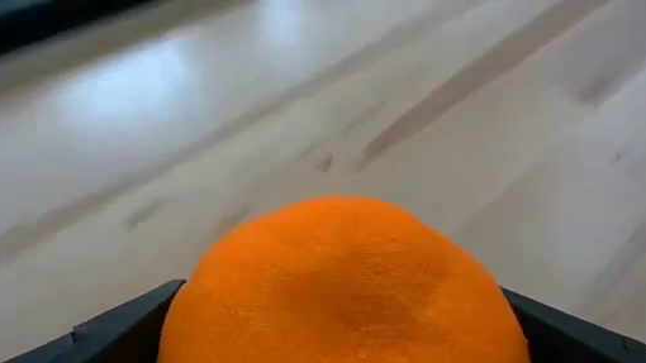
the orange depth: 7.0 centimetres
